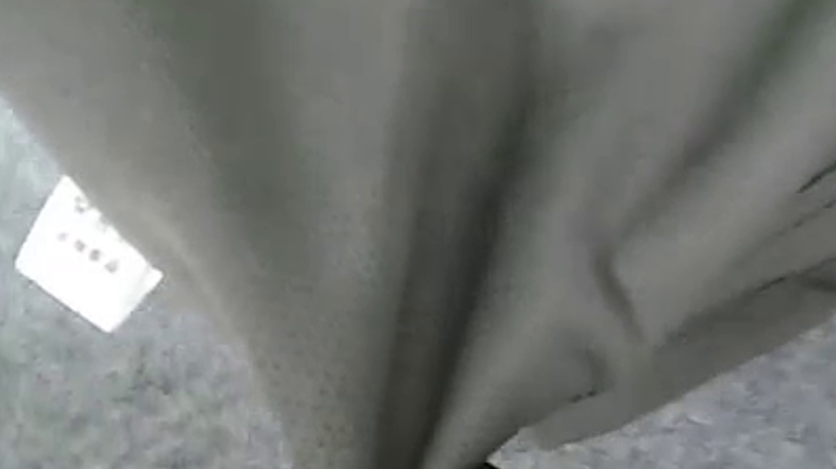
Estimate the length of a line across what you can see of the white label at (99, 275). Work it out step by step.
Physical size ≈ 2.6 cm
Edge pixels: (36, 218), (136, 308)
Apparent size = √((136 - 36)² + (308 - 218)²) = 135 px
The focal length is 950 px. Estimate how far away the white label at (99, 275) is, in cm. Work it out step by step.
Depth = focal length × physical size / apparent size = 950 × 2.6 / 135 = 18.3 cm
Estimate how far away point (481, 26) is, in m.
0.136
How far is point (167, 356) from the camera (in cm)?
20.0
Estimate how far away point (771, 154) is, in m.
0.131
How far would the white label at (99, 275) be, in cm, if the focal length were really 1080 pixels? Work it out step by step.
Depth = focal length × physical size / apparent size = 1080 × 2.6 / 135 = 20.8 cm
